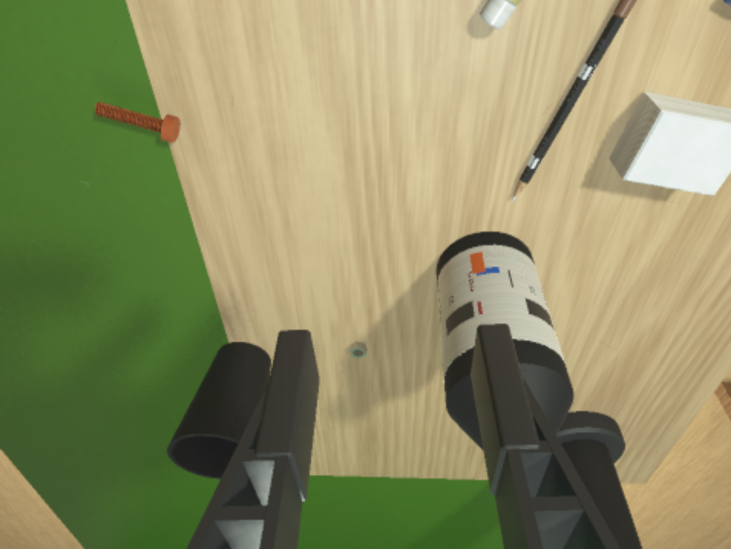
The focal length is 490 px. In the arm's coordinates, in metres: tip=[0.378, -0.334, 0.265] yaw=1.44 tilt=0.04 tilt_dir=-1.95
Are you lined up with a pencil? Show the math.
Pencil: at (580, 85)
Where the gripper would land: (400, 73)
Error right in the image ~ 0.096 m
Error up in the image ~ -0.006 m
Image right, in the arm's axes = (cos(yaw), sin(yaw)) = (cos(1.44), sin(1.44)) = (0.130, 0.991)
Image up, in the arm's axes = (-sin(yaw), cos(yaw)) = (-0.991, 0.130)
Move = error right * image right + error up * image up = 0.096 * (0.130, 0.991) + (-0.006) * (-0.991, 0.130) = (0.018, 0.094) m
Goal = tip + move = (0.378, -0.334) + (0.018, 0.094) = (0.396, -0.240) m
Length of the move = sqrt(0.018**2 + 0.094**2) = 0.096 m
Lined up (within 0.02 m)? 0.096 >= 0.02, so no
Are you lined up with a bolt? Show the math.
Bolt: at (144, 121)
Where the gripper would land: (400, 73)
Error right in the image ~ -0.143 m
Error up in the image ~ -0.022 m
Image right, in the arm's axes = (cos(yaw), sin(yaw)) = (cos(1.44), sin(1.44)) = (0.130, 0.991)
Image up, in the arm's axes = (-sin(yaw), cos(yaw)) = (-0.991, 0.130)
Move = error right * image right + error up * image up = -0.143 * (0.130, 0.991) + (-0.022) * (-0.991, 0.130) = (0.003, -0.145) m
Goal = tip + move = (0.378, -0.334) + (0.003, -0.145) = (0.381, -0.479) m
Length of the move = sqrt(0.003**2 + (-0.145)**2) = 0.145 m
Lined up (within 0.02 m)? 0.145 >= 0.02, so no
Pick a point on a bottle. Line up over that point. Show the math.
Bottle: at (497, 293)
Where the gripper would land: (400, 73)
Error right in the image ~ 0.057 m
Error up in the image ~ -0.108 m
Image right, in the arm's axes = (cos(yaw), sin(yaw)) = (cos(1.44), sin(1.44)) = (0.130, 0.991)
Image up, in the arm's axes = (-sin(yaw), cos(yaw)) = (-0.991, 0.130)
Move = error right * image right + error up * image up = 0.057 * (0.130, 0.991) + (-0.108) * (-0.991, 0.130) = (0.114, 0.042) m
Goal = tip + move = (0.378, -0.334) + (0.114, 0.042) = (0.492, -0.292) m
Length of the move = sqrt(0.114**2 + 0.042**2) = 0.121 m
Lined up already (within 0.02 m)? 0.121 >= 0.02, so no
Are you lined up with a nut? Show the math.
Nut: at (357, 350)
Where the gripper would land: (400, 73)
Error right in the image ~ -0.038 m
Error up in the image ~ -0.234 m
Image right, in the arm's axes = (cos(yaw), sin(yaw)) = (cos(1.44), sin(1.44)) = (0.130, 0.991)
Image up, in the arm's axes = (-sin(yaw), cos(yaw)) = (-0.991, 0.130)
Move = error right * image right + error up * image up = -0.038 * (0.130, 0.991) + (-0.234) * (-0.991, 0.130) = (0.227, -0.068) m
Goal = tip + move = (0.378, -0.334) + (0.227, -0.068) = (0.605, -0.402) m
Length of the move = sqrt(0.227**2 + (-0.068)**2) = 0.237 m
Lined up (within 0.02 m)? 0.237 >= 0.02, so no
